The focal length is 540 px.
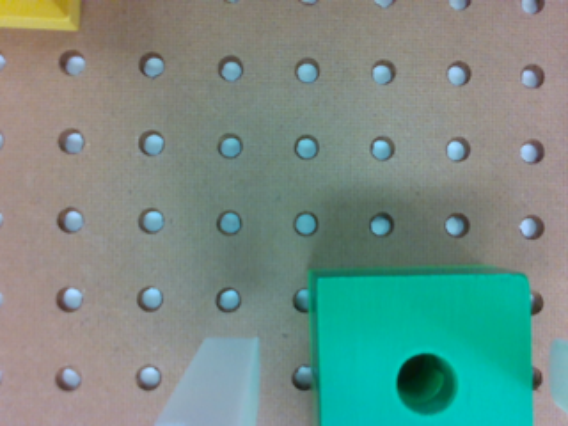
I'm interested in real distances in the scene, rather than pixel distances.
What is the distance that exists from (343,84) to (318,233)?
0.051 meters

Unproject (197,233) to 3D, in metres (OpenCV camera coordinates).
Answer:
(-0.029, 0.007, 0.179)

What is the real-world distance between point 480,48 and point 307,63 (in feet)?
0.191

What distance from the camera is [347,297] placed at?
0.493 feet

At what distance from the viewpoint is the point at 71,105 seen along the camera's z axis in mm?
178

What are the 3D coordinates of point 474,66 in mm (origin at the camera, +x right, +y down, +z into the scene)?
(64, -49, 185)

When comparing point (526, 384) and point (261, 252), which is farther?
point (261, 252)

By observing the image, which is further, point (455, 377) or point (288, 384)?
point (288, 384)

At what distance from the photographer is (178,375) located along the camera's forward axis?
178 millimetres

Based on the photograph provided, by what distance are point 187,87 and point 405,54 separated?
0.242 feet

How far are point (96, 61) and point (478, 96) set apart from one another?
12.7 centimetres

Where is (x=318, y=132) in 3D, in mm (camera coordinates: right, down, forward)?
(11, -27, 182)

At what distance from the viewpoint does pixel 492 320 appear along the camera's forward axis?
152 mm

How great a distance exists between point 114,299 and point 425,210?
10.6 centimetres

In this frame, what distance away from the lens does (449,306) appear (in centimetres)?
15.1

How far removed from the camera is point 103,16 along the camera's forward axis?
17.9cm

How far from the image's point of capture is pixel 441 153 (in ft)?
0.602

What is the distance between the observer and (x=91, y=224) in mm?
177

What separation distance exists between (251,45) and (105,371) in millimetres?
117

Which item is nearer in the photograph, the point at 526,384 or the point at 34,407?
the point at 526,384

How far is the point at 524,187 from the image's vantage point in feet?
0.607
